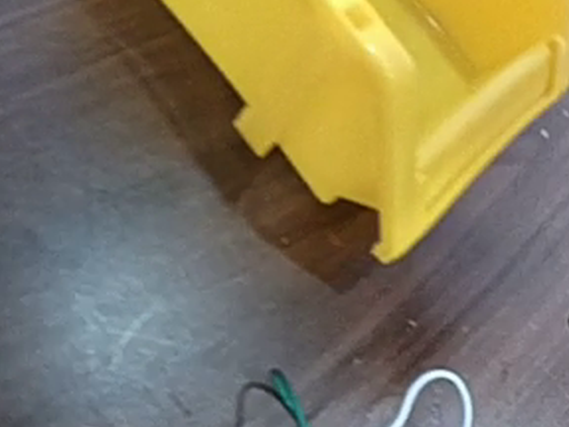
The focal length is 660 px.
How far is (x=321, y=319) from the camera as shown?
210 mm

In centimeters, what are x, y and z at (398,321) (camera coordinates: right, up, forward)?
(3.9, -3.6, 22.0)

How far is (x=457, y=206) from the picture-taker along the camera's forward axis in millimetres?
246

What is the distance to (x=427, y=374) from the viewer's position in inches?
8.59

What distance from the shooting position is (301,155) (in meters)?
0.213

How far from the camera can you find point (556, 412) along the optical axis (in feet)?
0.770

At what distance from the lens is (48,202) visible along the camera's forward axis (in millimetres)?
188

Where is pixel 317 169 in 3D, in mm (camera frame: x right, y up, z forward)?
(10, 14, 209)

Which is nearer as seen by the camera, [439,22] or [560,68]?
[560,68]

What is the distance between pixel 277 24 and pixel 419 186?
6.0 centimetres

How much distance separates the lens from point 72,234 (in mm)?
188

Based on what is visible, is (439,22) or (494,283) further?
(439,22)

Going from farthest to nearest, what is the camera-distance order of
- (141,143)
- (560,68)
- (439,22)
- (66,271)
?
(439,22), (560,68), (141,143), (66,271)

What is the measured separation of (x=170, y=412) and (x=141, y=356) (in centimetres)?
1.8

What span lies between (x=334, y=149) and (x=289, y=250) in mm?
38

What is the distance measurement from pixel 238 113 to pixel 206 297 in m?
0.064

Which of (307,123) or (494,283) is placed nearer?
(307,123)

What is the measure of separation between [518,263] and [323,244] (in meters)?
0.085

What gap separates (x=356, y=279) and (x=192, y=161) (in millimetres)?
66

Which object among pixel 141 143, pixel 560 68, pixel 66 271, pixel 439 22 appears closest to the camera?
pixel 66 271

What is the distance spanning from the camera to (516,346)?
0.775 ft

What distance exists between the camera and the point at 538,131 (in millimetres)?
278

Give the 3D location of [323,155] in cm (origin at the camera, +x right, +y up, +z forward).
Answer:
(1.2, 1.8, 20.2)
